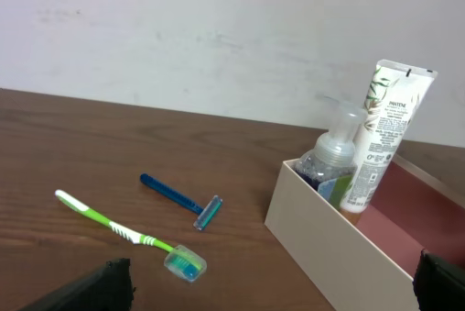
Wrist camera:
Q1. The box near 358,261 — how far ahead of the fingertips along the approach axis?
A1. approx. 12.6 cm

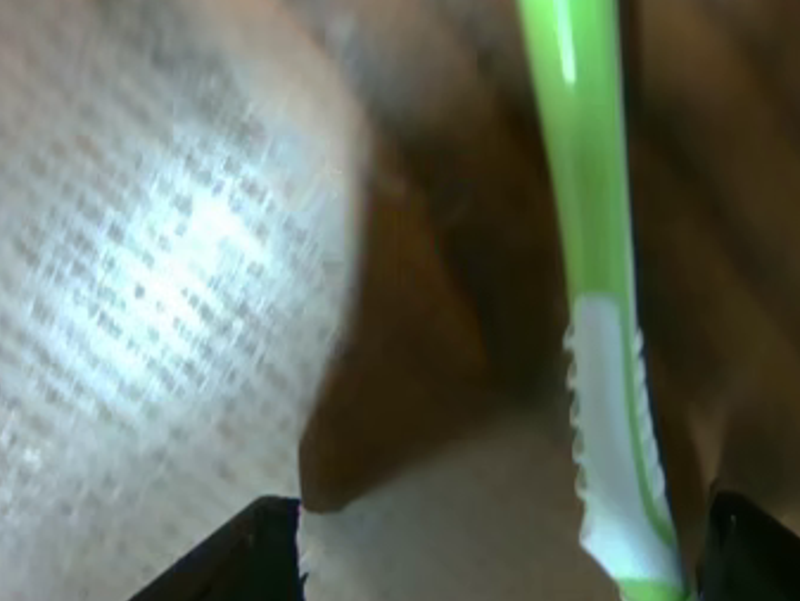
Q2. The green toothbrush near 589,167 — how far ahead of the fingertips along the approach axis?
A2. approx. 1.0 cm

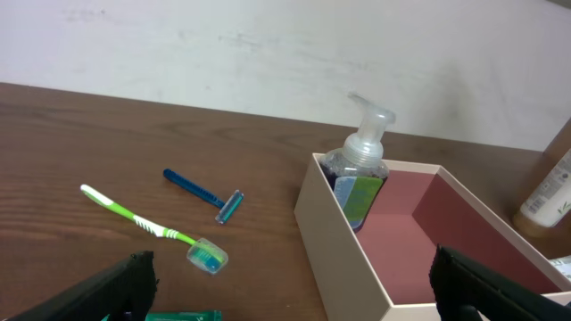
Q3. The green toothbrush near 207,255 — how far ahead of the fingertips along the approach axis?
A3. approx. 14.6 cm

